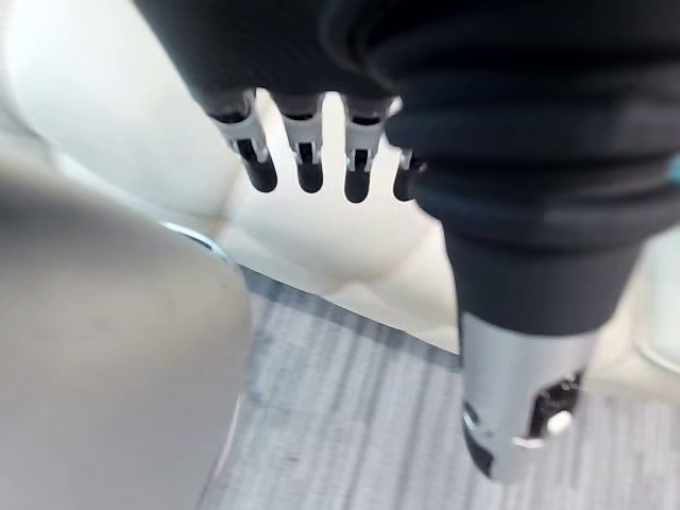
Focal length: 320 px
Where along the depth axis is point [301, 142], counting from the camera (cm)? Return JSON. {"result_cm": 13.3}
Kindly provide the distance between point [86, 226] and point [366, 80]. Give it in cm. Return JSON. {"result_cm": 12.1}
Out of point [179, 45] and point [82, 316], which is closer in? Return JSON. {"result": "point [179, 45]"}
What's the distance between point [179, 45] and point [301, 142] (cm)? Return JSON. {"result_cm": 7.2}
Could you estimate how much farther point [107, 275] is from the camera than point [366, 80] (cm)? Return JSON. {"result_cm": 6.1}
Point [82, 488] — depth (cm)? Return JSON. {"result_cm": 14.6}
